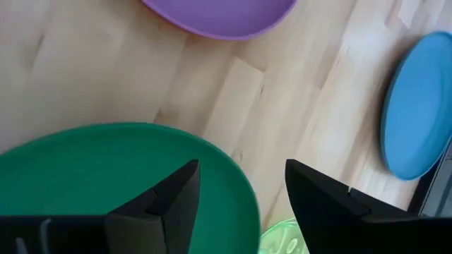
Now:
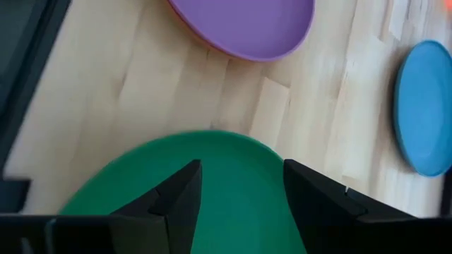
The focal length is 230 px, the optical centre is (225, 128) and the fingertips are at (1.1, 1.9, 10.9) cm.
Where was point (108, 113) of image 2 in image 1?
[15, 85]
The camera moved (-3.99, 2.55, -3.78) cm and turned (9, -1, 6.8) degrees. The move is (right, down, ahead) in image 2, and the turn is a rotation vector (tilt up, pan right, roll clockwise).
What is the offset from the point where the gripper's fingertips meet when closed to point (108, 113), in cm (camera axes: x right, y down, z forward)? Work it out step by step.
Match in image 1: (15, 85)
Lens distortion: small
Without the rotation = (15, 85) rotated by (-9, 1, -6.8) degrees = (23, 146)
Disparity in x = 23 - 108 = -85 px
Pixels from centre = 23 - 225 = -202 px
Depth = (focal length · move right - pixels from centre · move ahead) / disparity = (230 · (-3.99) - (-202) · (-3.78)) / (-85) = (-917.7 - 763.56) / (-85) = -1681.26 / (-85) = 19.8 cm
Right of the camera ≈ -10.2 cm
Down from the camera ≈ -1.2 cm
From the fingertips = (right, down, depth) - fingertips = (-10.2, -1.2, 19.8) - (1.1, 1.9, 10.9) = (-11.3, -3.1, 8.9) cm
Would the fingertips close on that exact spot? no
